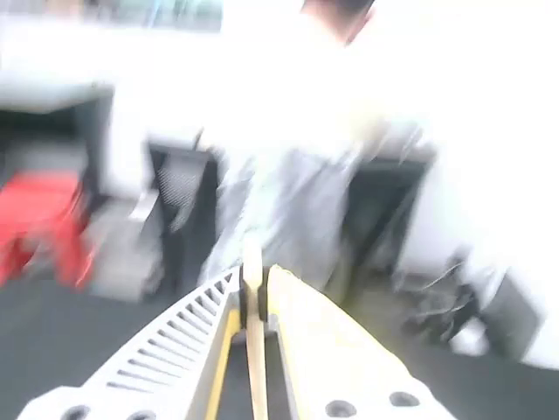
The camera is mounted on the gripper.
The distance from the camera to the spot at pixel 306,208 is 56.0 cm.
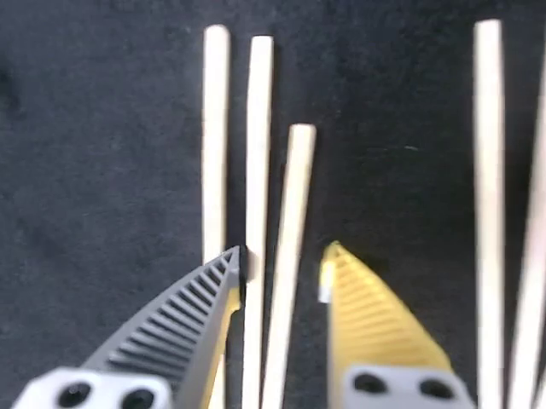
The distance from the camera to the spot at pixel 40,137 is 13.9 cm.
